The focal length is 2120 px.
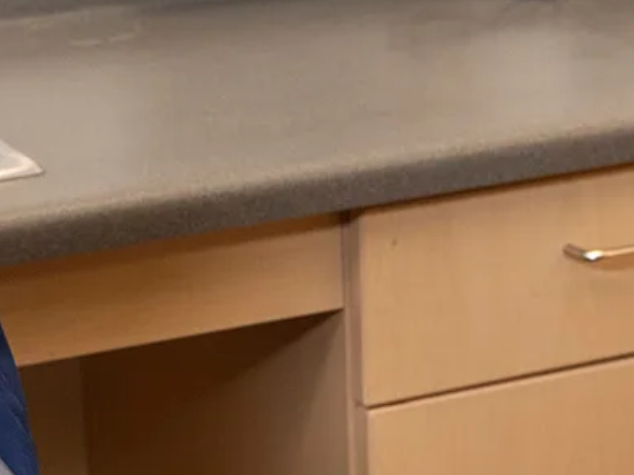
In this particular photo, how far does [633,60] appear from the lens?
1.91 metres

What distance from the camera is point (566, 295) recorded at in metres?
1.77

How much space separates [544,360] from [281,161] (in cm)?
31

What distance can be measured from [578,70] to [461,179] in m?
0.27

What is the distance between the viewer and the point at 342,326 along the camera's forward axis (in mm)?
1733

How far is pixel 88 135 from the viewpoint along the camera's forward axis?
1731mm

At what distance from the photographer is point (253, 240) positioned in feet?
5.47

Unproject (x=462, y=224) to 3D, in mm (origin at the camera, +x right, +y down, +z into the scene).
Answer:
(117, -10, 1707)

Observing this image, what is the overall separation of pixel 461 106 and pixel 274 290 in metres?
0.23

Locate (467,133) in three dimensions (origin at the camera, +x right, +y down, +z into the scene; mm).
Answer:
(119, -82, 1691)

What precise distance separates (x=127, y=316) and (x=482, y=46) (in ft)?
1.67

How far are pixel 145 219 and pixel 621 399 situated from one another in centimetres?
51

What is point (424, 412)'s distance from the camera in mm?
1761

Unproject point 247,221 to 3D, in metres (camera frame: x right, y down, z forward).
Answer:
(-0.05, -0.01, 1.61)

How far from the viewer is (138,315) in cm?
166

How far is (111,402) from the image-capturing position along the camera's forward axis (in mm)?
2181

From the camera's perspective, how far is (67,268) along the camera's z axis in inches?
63.3

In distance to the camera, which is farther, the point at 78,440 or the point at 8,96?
the point at 78,440

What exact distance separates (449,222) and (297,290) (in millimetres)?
134
